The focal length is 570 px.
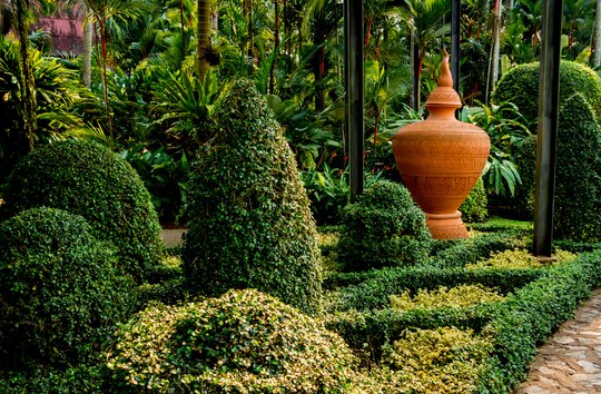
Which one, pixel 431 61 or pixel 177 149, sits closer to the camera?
pixel 177 149

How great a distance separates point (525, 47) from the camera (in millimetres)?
24053

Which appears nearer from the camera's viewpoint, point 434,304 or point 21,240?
point 21,240

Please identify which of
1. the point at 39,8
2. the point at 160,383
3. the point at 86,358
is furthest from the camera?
the point at 39,8

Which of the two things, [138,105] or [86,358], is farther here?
[138,105]

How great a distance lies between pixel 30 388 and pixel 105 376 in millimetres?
963

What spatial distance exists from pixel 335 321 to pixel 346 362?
2.85 feet

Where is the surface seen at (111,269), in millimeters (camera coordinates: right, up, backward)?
(-1081, -418, -3276)

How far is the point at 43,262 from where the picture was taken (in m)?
2.97

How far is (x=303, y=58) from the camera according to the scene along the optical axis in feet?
35.2

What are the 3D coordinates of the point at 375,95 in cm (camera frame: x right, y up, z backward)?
(121, 164, -923)

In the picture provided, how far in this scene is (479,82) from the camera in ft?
67.0

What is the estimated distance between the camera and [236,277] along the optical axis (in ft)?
10.5

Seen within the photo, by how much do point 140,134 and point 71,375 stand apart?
7.72 m

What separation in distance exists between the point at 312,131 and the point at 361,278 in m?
4.58

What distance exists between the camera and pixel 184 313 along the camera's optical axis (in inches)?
92.5

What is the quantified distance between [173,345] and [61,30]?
26989 mm

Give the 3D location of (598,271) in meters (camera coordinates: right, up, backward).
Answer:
(2.76, -0.69, -5.27)

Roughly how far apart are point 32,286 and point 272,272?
4.08 ft

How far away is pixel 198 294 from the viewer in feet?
10.8

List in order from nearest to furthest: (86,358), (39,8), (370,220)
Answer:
(86,358), (370,220), (39,8)

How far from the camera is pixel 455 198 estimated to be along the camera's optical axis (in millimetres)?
6787

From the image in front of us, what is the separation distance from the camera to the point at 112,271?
3.29m
